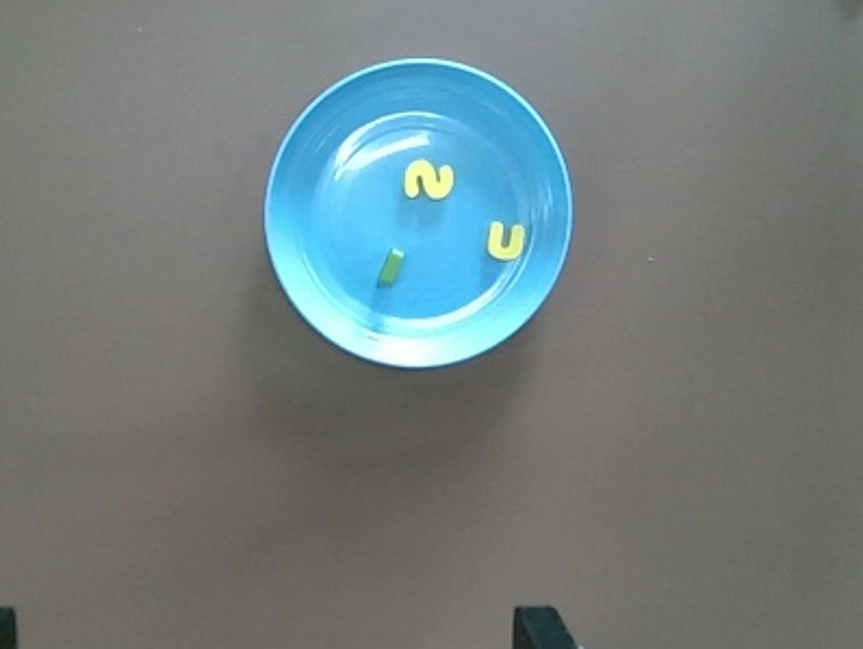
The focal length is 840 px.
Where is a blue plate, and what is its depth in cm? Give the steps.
Location: (389, 255)
Endpoints: (265, 213), (571, 213)
Apparent size = 571 - 265 = 306 px
Physical size ≈ 19.6 cm
Depth = focal length * physical size / apparent size = 840 * 19.6 / 306 = 53.8 cm
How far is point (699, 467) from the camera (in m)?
0.585
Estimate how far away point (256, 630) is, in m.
0.596
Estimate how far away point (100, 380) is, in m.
0.575
